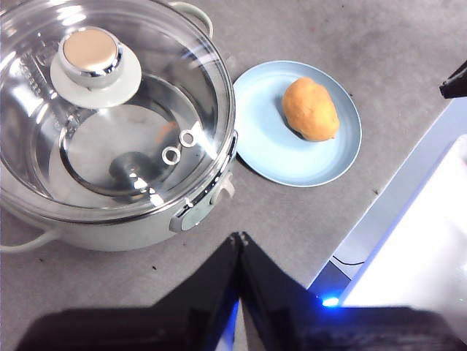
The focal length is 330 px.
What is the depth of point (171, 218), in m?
0.313
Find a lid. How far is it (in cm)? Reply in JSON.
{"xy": [117, 95], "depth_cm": 27.7}
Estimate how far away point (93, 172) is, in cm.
37.8
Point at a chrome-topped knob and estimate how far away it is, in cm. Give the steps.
Position in the image: (90, 51)
Edges: (90, 27), (90, 87)
Apparent span = 87 − 27 = 60 px
Real span ≈ 4.9 cm
Distance = focal length × real span / apparent span = 330 × 4.9 / 60 = 27.0 cm
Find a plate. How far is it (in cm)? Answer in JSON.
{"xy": [292, 161], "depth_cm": 46.8}
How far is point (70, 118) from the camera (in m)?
0.382
